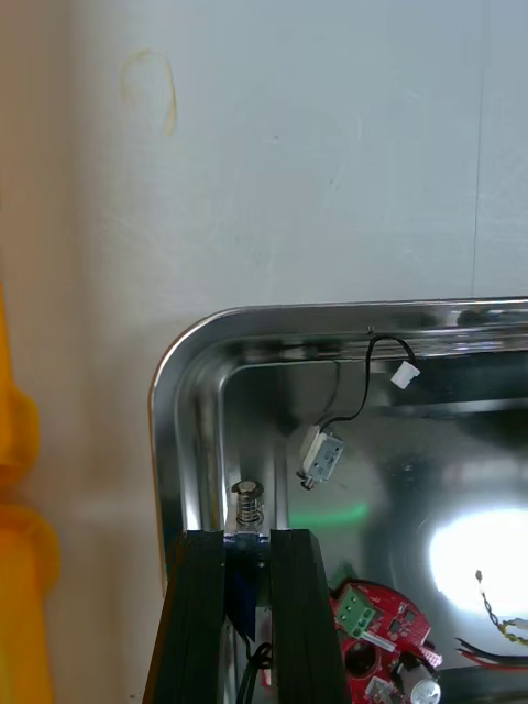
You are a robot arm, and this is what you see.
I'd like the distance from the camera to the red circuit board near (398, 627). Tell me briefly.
The distance between the lens and the red circuit board near (398, 627) is 0.22 m.
